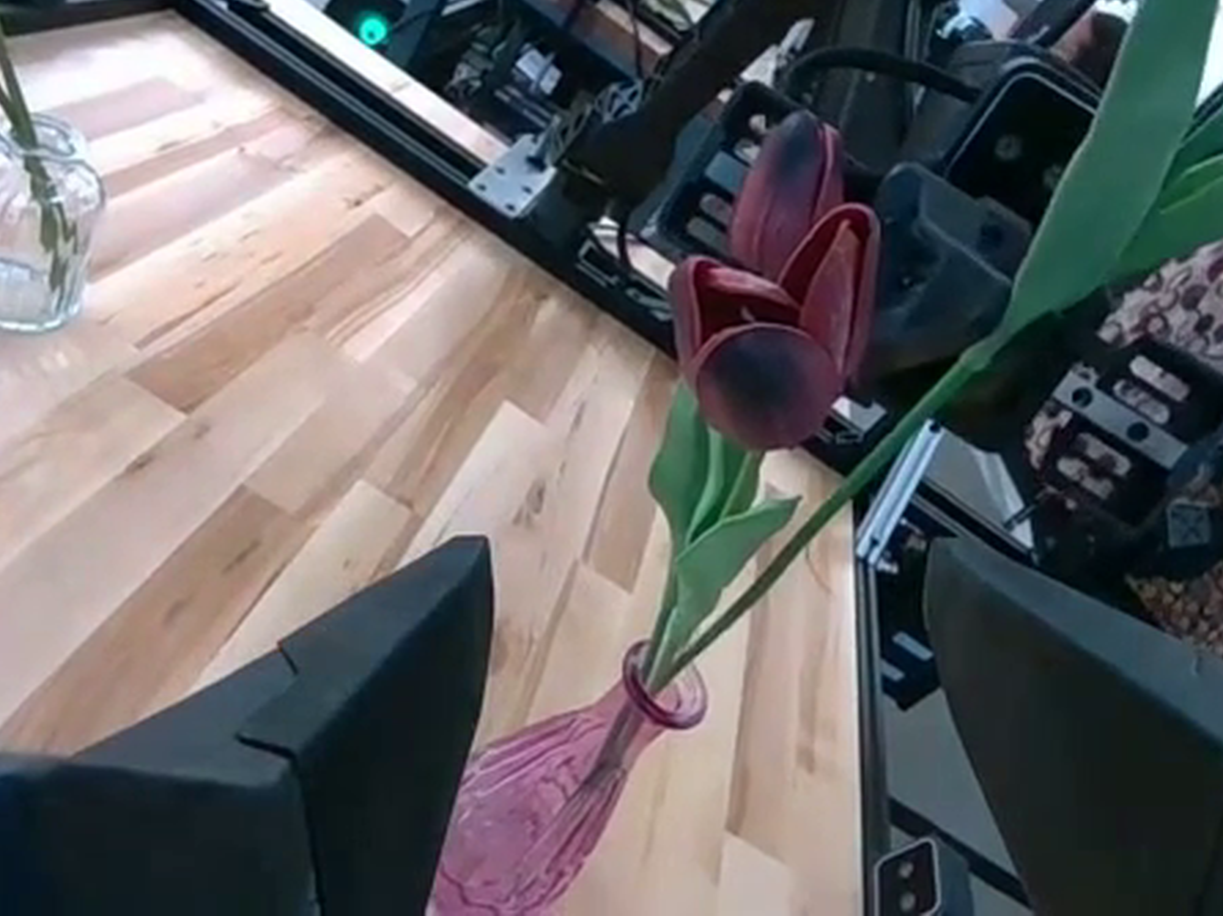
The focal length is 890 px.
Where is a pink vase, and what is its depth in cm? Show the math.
Location: (544, 777)
Edge pixels: (498, 743), (605, 828)
Size in the image = sqrt((605 - 498)^2 + (828 - 743)^2) = 137 px
Actual size ≈ 5.4 cm
Depth = focal length * actual size / size in the image = 890 * 5.4 / 137 = 35.1 cm
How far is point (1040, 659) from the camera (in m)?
0.08
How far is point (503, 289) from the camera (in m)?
0.74
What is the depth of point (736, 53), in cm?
61.1
